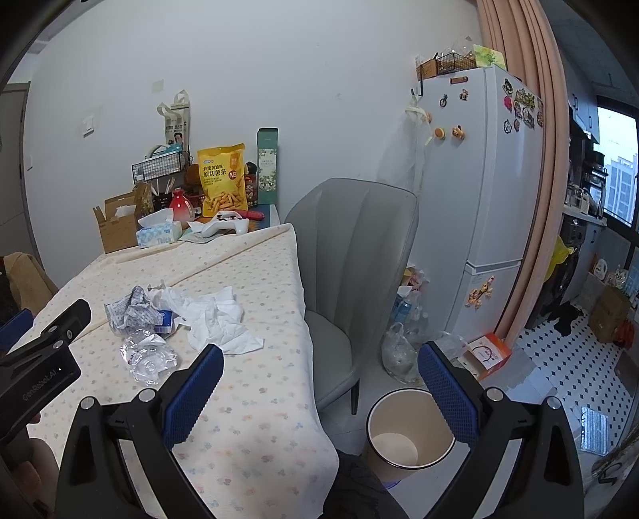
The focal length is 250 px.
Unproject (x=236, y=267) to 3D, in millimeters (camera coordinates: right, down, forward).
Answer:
(-186, -14, 530)

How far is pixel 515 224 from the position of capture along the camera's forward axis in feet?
2.743

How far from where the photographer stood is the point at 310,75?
2.896ft

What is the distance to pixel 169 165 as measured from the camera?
840mm

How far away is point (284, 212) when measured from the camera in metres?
1.182

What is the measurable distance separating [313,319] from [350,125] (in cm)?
92.3

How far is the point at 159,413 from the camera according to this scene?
5.9 centimetres

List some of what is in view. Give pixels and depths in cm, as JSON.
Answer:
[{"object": "grey chair", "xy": [352, 256], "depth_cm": 72.8}, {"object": "floor", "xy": [375, 379], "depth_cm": 109.5}, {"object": "beige trash bin", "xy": [409, 433], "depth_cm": 63.3}, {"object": "white fridge", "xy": [491, 200], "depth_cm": 73.8}]

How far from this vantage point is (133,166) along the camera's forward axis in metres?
0.787

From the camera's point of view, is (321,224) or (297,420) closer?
(297,420)

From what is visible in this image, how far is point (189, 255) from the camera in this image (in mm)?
545

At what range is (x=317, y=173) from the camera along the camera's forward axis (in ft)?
3.701

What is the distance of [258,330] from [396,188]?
0.527 metres

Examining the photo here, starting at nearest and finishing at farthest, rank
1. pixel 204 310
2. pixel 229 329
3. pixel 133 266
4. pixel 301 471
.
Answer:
pixel 301 471, pixel 229 329, pixel 204 310, pixel 133 266

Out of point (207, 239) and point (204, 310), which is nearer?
point (204, 310)

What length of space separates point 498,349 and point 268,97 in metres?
1.750

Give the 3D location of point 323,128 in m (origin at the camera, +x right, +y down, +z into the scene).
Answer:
(0.019, -0.696, 1.027)

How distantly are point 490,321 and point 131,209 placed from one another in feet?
5.658
